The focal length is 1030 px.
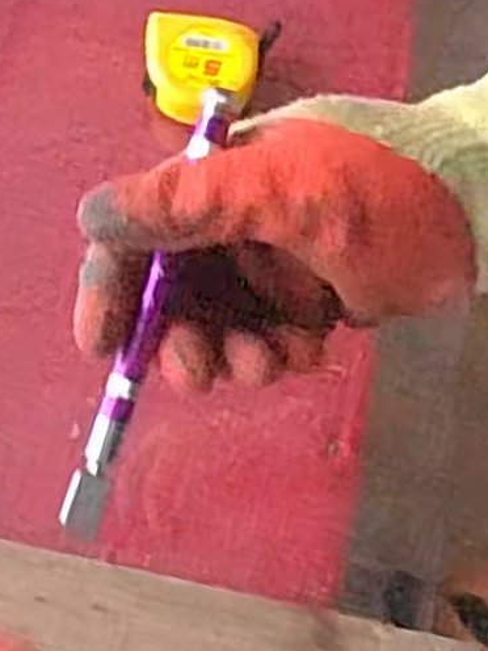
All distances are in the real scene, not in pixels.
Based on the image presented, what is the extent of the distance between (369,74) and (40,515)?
37.5 centimetres

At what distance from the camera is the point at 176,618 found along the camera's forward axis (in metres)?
0.536

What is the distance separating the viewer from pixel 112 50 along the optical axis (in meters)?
0.685

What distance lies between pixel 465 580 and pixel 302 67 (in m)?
0.897

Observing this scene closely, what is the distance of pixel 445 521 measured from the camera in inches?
56.79

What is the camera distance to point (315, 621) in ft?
1.779

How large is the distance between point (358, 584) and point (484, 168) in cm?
103.3

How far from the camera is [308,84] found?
72.2 centimetres

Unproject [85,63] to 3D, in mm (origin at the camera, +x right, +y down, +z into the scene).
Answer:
(-106, -174, 677)

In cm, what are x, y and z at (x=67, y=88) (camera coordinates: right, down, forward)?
(-11.6, -15.5, 66.8)

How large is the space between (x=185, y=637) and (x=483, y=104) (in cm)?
31.2

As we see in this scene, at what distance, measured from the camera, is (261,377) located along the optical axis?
1.227ft

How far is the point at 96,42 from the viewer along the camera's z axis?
2.245 ft

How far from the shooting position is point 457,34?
1816mm

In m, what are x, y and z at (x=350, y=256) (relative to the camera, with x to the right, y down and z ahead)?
(0.036, -0.024, 0.362)

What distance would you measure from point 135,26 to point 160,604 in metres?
0.383

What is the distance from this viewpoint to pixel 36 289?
0.611 m
